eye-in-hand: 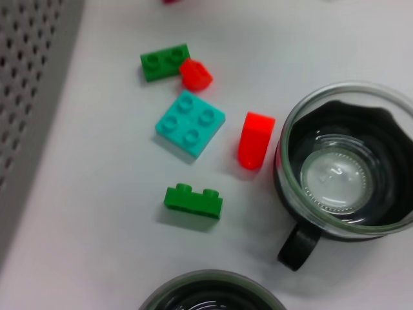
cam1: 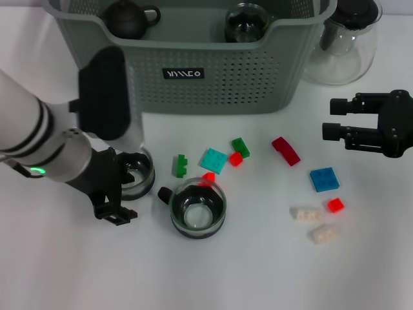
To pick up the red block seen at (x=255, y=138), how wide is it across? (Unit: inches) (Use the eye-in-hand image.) Maybe 0.6 inches.
